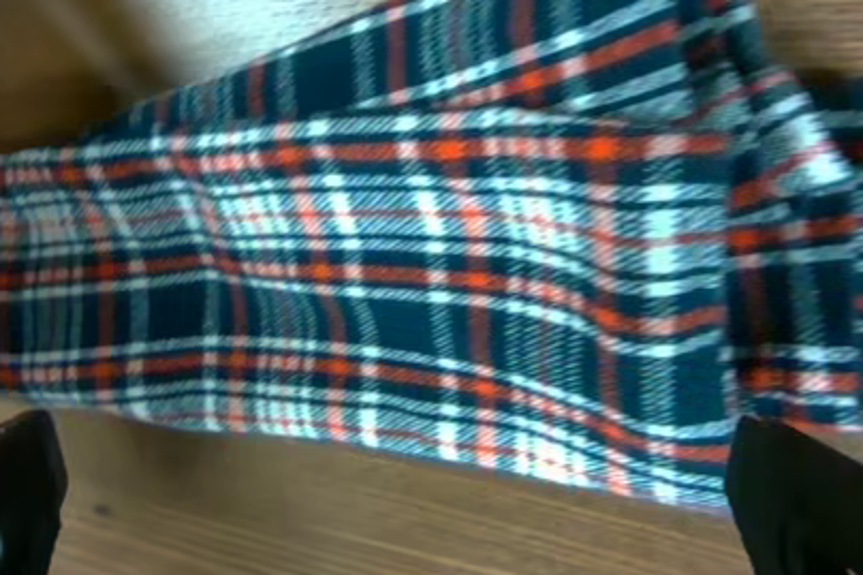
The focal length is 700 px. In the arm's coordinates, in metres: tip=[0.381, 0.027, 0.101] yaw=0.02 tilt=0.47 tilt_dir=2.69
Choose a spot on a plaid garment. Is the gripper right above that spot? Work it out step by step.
Plaid garment: pixel (483, 240)
Where the gripper would land: (546, 277)
Offset right in the image: about -0.017 m
Offset up in the image: about 0.006 m
Image right, in the arm's axes = (cos(yaw), sin(yaw)) = (cos(0.02), sin(0.02)) = (1.000, 0.020)
Image up, in the arm's axes = (-sin(yaw), cos(yaw)) = (-0.020, 1.000)
Move = offset right * image right + offset up * image up = -0.017 * (1.000, 0.020) + 0.006 * (-0.020, 1.000) = (-0.017, 0.006) m
Goal = tip + move = (0.381, 0.027) + (-0.017, 0.006) = (0.364, 0.033) m
Distance to move = sqrt((-0.017)^2 + 0.006^2) = 0.018 m
Lined up (within 0.02 m)? 0.018 < 0.02, so yes
